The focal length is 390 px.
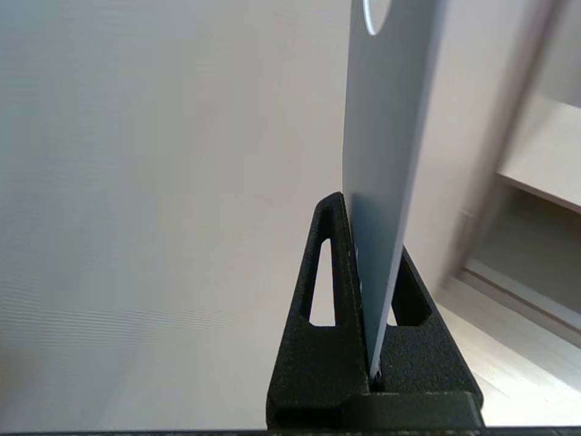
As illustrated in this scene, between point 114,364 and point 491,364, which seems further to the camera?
point 491,364

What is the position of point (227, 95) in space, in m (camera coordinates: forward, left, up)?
(0.192, 0.030, 0.059)

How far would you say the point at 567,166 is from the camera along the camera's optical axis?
2.928ft

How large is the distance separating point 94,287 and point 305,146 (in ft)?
0.494

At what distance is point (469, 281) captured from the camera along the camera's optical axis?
3.641 feet

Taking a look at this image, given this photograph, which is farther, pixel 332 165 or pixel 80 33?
pixel 332 165

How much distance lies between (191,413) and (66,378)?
0.406ft

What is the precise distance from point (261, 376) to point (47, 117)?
28.5 cm

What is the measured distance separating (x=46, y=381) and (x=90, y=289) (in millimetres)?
46

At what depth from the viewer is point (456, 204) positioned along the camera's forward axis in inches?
32.90

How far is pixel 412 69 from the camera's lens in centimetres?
6.2

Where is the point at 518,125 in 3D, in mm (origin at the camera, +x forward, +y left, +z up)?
(780, -468, 191)

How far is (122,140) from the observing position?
0.523 feet

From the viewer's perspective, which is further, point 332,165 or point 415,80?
point 332,165

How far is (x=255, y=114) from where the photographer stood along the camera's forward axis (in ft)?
0.697

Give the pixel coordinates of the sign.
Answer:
(387, 139)

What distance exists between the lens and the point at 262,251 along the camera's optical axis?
272mm

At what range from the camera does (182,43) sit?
163mm
